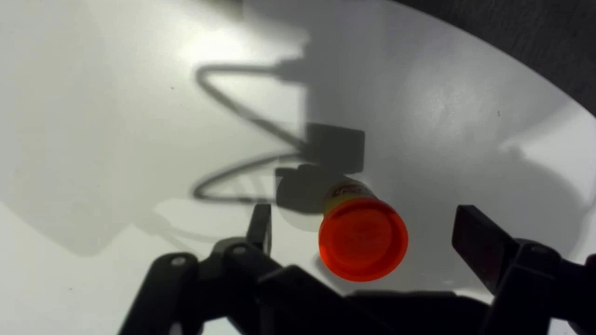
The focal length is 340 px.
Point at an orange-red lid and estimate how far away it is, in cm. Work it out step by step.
Position in the image: (363, 238)
Endpoints: (318, 239), (407, 239)
Size in the image = 407 - 318 = 89 px
Real size ≈ 5.3 cm
Depth = focal length · real size / size in the image = 340 · 5.3 / 89 = 20.2 cm
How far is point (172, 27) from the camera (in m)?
0.209
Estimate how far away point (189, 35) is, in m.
0.211
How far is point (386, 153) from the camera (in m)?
0.237
